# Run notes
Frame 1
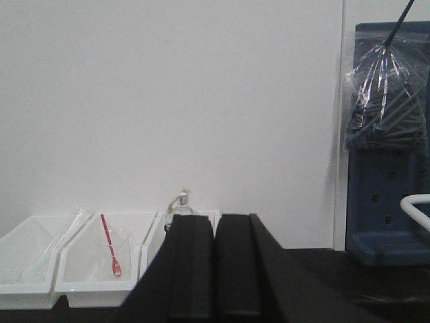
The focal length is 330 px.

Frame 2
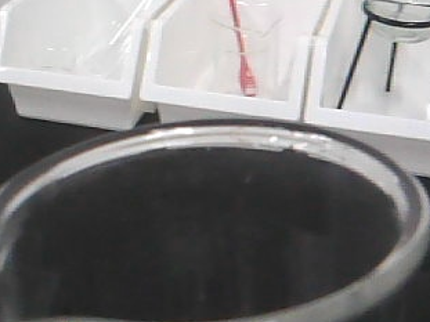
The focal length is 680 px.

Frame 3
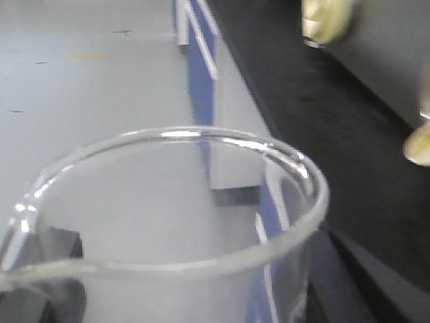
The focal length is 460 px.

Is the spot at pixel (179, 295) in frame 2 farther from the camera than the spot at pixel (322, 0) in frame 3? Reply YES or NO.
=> NO.
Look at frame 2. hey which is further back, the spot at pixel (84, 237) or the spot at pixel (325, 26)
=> The spot at pixel (325, 26).
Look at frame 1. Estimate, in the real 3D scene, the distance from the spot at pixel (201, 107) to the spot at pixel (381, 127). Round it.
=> 39 cm.
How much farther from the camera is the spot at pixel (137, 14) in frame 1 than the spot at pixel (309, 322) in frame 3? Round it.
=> 64 cm.
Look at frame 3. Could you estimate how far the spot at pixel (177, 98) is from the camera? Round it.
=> 238 cm.
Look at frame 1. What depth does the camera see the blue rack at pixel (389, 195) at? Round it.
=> 79 cm.
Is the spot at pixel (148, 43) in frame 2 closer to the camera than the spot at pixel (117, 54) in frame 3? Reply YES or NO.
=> YES.
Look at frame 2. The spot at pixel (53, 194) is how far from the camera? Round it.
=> 12 cm.
